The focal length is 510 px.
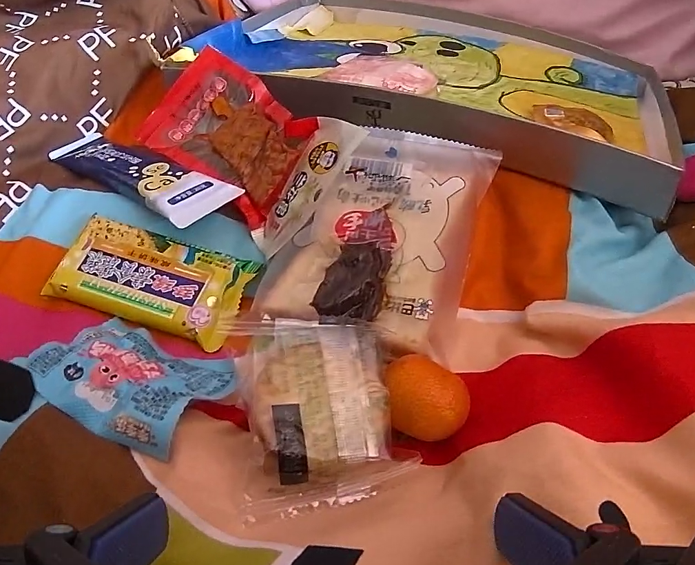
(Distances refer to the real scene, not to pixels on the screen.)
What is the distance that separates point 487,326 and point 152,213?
19.1cm

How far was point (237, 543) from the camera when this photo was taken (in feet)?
0.46

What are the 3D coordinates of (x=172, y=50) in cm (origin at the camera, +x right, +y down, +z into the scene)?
(-14.5, -20.5, 39.0)

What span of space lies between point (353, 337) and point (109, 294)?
0.438 ft

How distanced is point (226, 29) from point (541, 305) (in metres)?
0.34

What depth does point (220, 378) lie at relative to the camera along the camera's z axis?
20.3 cm

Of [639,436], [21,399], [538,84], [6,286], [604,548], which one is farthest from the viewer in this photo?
[538,84]

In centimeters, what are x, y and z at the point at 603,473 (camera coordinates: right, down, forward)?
(8.5, 5.9, 14.5)

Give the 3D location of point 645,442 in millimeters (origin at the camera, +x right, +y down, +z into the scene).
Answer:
(110, 53, 157)

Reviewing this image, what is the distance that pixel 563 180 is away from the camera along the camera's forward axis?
268mm

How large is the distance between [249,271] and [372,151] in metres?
0.09

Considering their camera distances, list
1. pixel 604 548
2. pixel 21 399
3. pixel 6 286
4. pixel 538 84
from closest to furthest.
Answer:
pixel 604 548 → pixel 21 399 → pixel 6 286 → pixel 538 84

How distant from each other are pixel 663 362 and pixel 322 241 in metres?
0.16

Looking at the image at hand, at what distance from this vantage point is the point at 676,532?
12.0 centimetres

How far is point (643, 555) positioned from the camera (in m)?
0.07

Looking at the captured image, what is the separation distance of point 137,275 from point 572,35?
45.3 centimetres

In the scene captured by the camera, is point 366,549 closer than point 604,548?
No

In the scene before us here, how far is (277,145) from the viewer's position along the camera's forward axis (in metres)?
0.28

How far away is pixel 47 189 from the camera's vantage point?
0.981ft

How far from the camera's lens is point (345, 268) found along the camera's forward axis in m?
0.23

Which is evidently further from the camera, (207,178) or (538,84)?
(538,84)

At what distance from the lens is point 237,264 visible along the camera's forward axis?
0.27 m
